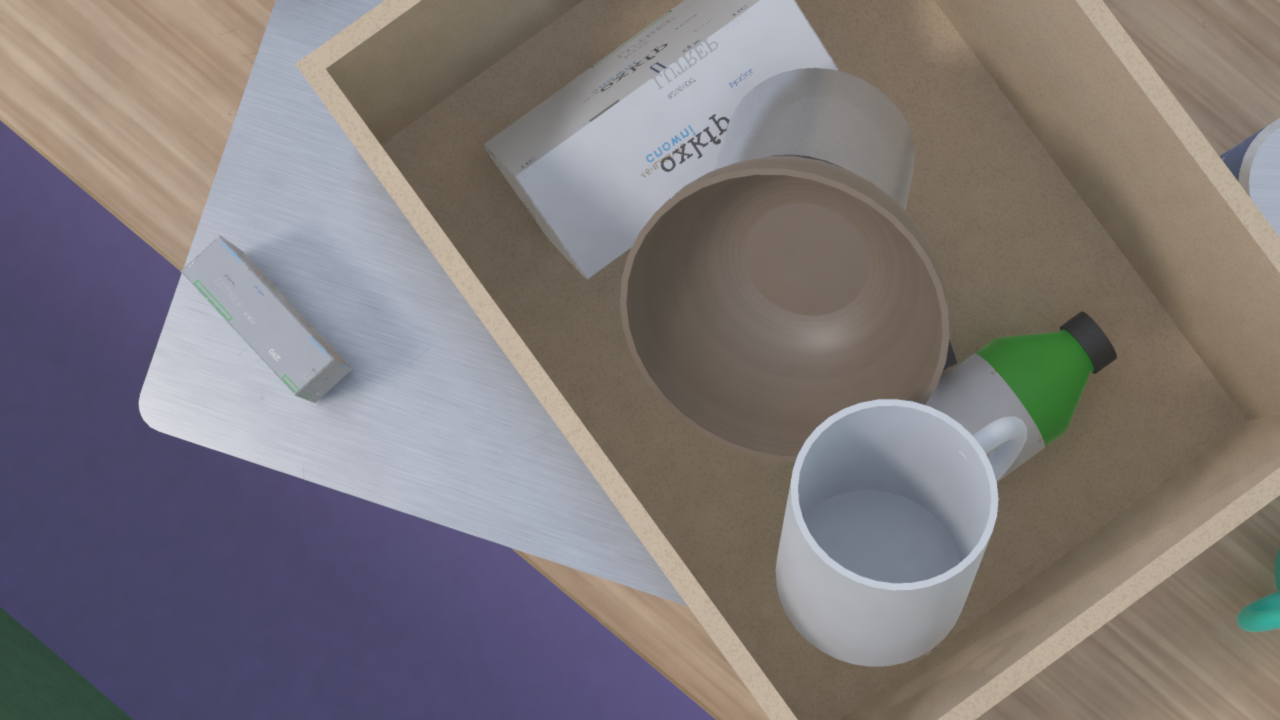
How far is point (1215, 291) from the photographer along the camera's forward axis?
1.16 meters

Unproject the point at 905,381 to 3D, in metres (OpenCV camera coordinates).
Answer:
(0.119, 0.010, 1.089)

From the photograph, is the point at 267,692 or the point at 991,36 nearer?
the point at 991,36

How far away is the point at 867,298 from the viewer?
3.645ft

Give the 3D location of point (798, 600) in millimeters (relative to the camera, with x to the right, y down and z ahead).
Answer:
(69, 105, 1065)

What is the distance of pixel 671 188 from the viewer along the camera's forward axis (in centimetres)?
117.9

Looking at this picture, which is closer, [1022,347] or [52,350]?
[1022,347]

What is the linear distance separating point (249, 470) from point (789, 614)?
103.6 cm

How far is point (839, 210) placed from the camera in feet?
3.59

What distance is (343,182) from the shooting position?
4.169 feet

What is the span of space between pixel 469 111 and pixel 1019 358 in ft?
1.03

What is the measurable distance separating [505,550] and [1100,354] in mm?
906

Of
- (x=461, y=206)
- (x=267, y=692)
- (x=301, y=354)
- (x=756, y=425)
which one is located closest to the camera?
(x=756, y=425)

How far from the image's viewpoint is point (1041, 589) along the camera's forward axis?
1192 mm

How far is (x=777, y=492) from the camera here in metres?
1.26

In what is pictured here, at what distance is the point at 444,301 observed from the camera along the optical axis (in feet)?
4.16

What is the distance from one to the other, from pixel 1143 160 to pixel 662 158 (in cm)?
22.8
